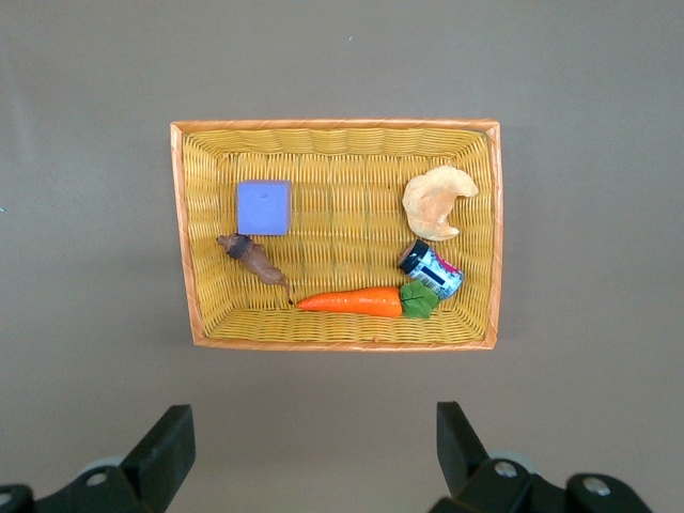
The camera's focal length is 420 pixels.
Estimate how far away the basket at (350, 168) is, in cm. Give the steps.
Real size: about 38.9 cm
Edge pixels: (180, 235), (501, 235)
Size in the image = 501 - 180 = 321 px
Depth = focal length * real size / size in the image = 420 * 38.9 / 321 = 50.9 cm
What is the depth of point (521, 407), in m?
0.596
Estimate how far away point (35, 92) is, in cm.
54.8
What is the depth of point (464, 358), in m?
0.587
